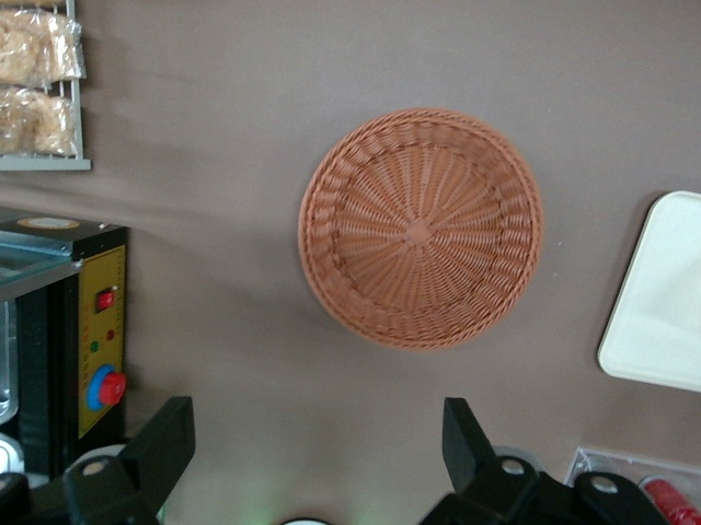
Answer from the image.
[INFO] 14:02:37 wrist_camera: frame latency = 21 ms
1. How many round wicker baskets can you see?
There is one round wicker basket.
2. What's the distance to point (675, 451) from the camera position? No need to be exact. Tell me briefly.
Relative to the camera, point (675, 451) sits at a depth of 64 cm.
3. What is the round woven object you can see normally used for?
Holding or serving food or other items
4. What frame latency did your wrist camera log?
21 ms
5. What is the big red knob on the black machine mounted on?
The red knob is on the machine's yellow panel.
